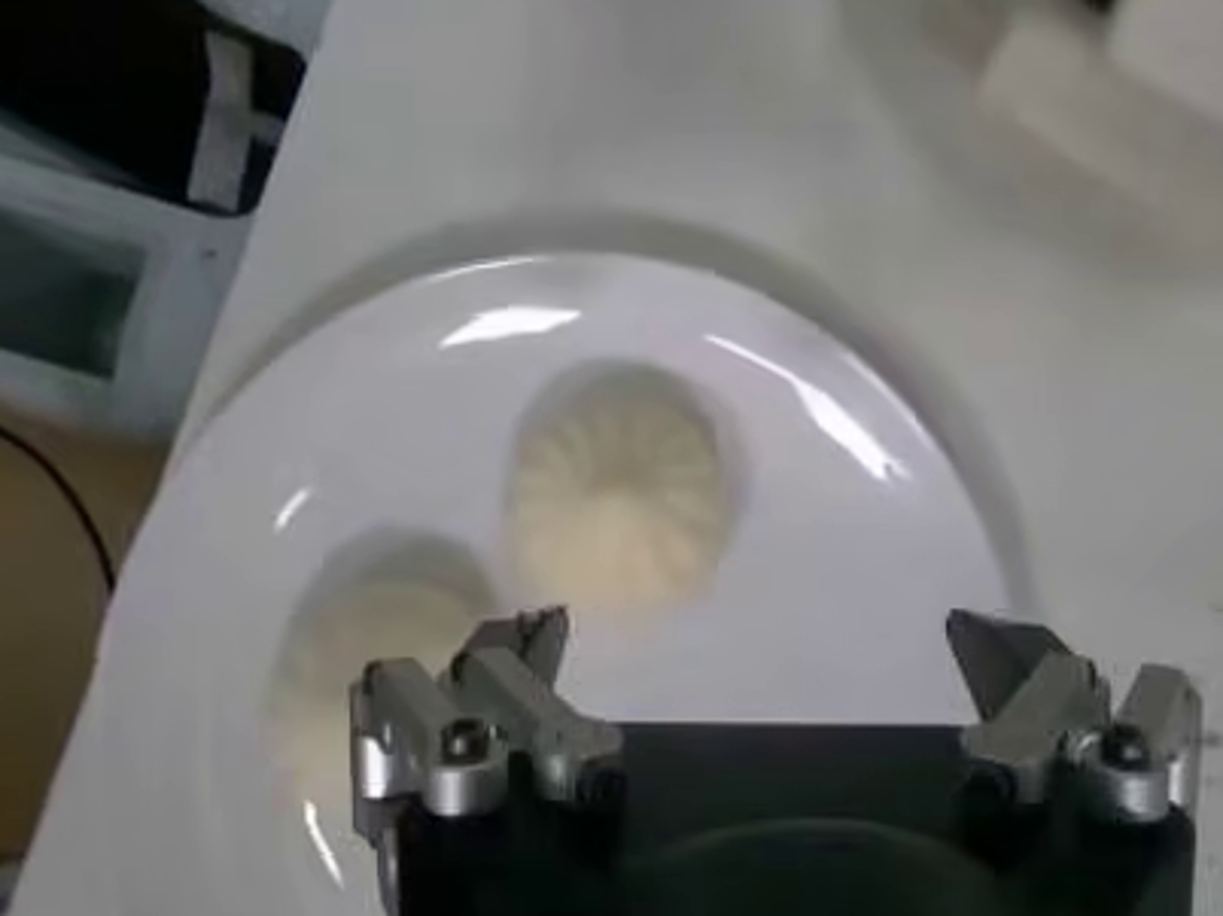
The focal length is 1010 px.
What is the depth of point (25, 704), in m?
1.057
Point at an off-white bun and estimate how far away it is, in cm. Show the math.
Pixel: (619, 512)
Endpoints: (622, 375), (622, 613)
Span in pixels = 613 − 375 = 238 px
Physical span ≈ 8.6 cm
Depth = focal length × physical span ÷ span in pixels = 1010 × 8.6 ÷ 238 = 36.5 cm
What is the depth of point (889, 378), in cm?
39.1
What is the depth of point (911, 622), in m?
0.365
